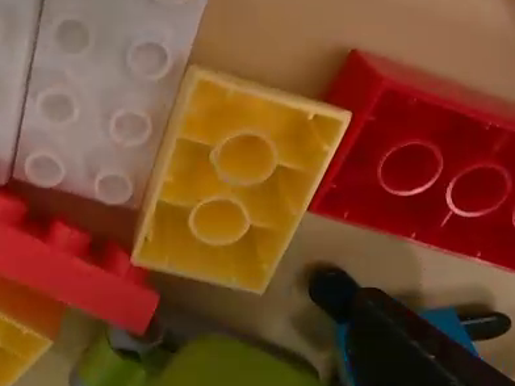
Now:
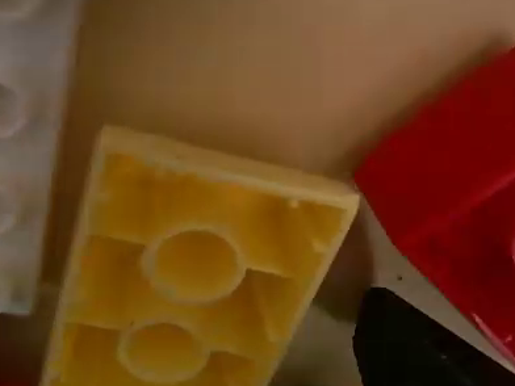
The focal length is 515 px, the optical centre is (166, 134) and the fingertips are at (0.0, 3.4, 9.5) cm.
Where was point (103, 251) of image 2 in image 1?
[184, 151]
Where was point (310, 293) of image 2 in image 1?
[317, 180]
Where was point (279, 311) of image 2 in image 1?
[296, 195]
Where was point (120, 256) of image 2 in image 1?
[194, 156]
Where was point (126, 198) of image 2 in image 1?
[204, 114]
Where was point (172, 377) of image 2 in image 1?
[223, 240]
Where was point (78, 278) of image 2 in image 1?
[169, 169]
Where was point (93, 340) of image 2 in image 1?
[171, 214]
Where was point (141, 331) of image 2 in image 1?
[205, 205]
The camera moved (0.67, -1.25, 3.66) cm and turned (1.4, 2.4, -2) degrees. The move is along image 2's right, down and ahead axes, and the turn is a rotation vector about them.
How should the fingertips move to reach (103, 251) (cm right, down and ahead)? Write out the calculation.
Same point in image 1: (184, 151)
Lens distortion: small
Corrected for the turn = (184, 151) rotated by (-1.4, -2.4, 2) degrees = (162, 164)
Parallax in y = 164 - 251 = -87 px
Pixels from centre = 164 - 134 = 30 px
Depth = (focal length * move down - pixels from centre * move ahead) / parallax = (515 * (-1.25) - 30 * 3.66) / (-87) = (-643.75 - 109.8) / (-87) = -753.55 / (-87) = 8.7 cm
Right of the camera = (x - centre x) * depth / focal length = (103 - 166) * 8.7 / 515 = -1.1 cm
Down from the camera = (y - centre y) * depth / focal length = (251 - 134) * 8.7 / 515 = 2.0 cm
Offset = (right, down, depth) - fingertips = (-1.1, 2.0, 8.7) - (0.0, 3.4, 9.5) = (-1.1, -1.4, -0.8) cm
Between the fingers? maybe
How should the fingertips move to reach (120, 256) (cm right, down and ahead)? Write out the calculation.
Same point in image 1: (194, 156)
Lens distortion: small
Corrected for the turn = (194, 156) rotated by (-1.4, -2.4, 2) degrees = (171, 169)
Parallax in y = 169 - 256 = -87 px
Pixels from centre = 169 - 134 = 35 px
Depth = (focal length * move down - pixels from centre * move ahead) / parallax = (515 * (-1.25) - 35 * 3.66) / (-87) = (-643.75 - 128.1) / (-87) = -771.85 / (-87) = 8.9 cm
Right of the camera = (x - centre x) * depth / focal length = (120 - 166) * 8.9 / 515 = -0.8 cm
Down from the camera = (y - centre y) * depth / focal length = (256 - 134) * 8.9 / 515 = 2.1 cm
Offset = (right, down, depth) - fingertips = (-0.8, 2.1, 8.9) - (0.0, 3.4, 9.5) = (-0.8, -1.3, -0.6) cm
Between the fingers? maybe
